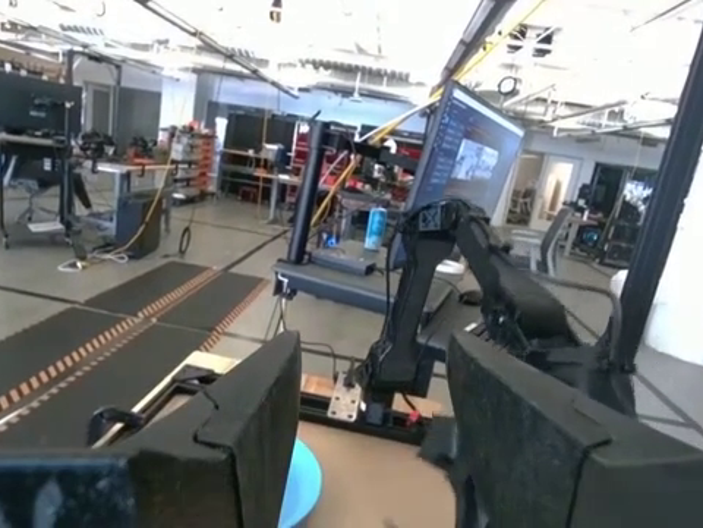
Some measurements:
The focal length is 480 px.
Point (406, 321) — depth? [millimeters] Depth: 772 millimeters.
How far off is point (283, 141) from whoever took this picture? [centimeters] Looks like 696.2 centimeters.
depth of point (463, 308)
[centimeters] It's roughly 155.5 centimeters from the lens.
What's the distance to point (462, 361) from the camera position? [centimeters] Depth: 9.6 centimeters.
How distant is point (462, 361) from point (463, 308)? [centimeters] About 150.3 centimeters.
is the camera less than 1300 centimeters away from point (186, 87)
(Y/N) Y.
